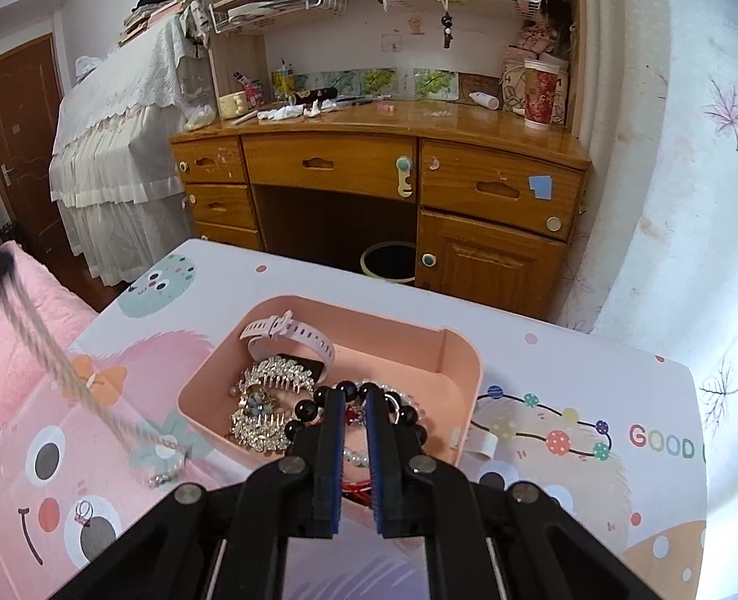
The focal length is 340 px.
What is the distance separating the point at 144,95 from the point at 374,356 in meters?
1.26

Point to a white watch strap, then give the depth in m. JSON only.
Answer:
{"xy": [293, 330], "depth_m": 0.221}

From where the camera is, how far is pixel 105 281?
4.593 ft

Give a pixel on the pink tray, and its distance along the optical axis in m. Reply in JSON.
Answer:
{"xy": [463, 366], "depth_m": 0.223}

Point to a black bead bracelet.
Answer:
(408, 416)

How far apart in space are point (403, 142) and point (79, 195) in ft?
5.25

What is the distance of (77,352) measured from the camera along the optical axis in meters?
0.28

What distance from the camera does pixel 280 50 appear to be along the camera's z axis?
1066 mm

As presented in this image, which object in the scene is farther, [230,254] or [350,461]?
[230,254]

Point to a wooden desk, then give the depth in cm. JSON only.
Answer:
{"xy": [381, 162], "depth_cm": 68.8}

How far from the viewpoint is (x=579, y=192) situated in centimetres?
53.5

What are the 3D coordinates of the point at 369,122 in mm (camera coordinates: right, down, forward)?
(5, -382, 654)

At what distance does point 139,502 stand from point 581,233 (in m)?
0.78

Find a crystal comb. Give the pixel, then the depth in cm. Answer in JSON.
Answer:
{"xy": [271, 377], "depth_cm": 23.2}

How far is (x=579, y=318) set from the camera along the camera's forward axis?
51.6 centimetres

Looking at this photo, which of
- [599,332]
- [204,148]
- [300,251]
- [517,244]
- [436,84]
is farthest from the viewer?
[300,251]

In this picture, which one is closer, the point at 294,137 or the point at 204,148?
the point at 294,137

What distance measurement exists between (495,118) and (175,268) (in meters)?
0.80

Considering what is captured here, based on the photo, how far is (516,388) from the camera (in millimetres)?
240

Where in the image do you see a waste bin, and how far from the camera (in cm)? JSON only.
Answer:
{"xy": [389, 261], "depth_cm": 115.2}

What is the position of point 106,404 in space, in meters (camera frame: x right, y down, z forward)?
(-0.244, 0.096, 0.232)

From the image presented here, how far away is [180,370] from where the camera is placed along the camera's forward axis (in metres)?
0.27

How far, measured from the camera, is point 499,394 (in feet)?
0.78
